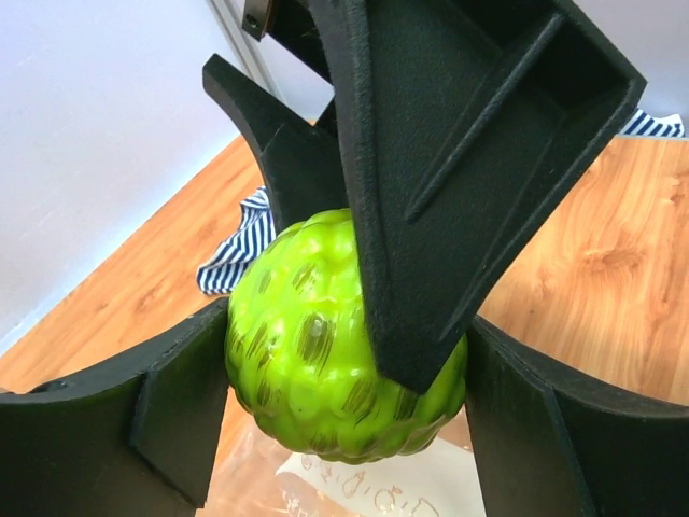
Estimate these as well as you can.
### Next: the spot at pixel (637,22) or the spot at pixel (650,405), which is closer to the camera? Use a full sentence.
The nearer to the camera, of the spot at pixel (637,22) and the spot at pixel (650,405), is the spot at pixel (650,405).

### Please determine how far apart the spot at pixel (194,488) and the spot at pixel (88,269) are. Use a full sentence.
The spot at pixel (88,269) lies at a distance from the spot at pixel (194,488) of about 597 mm.

### What's the camera's distance to the spot at pixel (493,430)? Use a full sentence.
The spot at pixel (493,430) appears at a camera distance of 109 mm.

### Which sits in front relative to the camera, the spot at pixel (108,379) or the spot at pixel (88,269)? Use a full sentence.
For the spot at pixel (108,379) versus the spot at pixel (88,269), closer to the camera is the spot at pixel (108,379).

### I want to know how far the spot at pixel (194,488) is from the camera. Use a full sentence.
From the viewpoint of this photo, the spot at pixel (194,488) is 107 mm away.

### Length of the straight line joining the spot at pixel (637,22) and the spot at pixel (650,405)? Use a full sentence.
The straight-line distance between the spot at pixel (637,22) and the spot at pixel (650,405) is 474 mm.

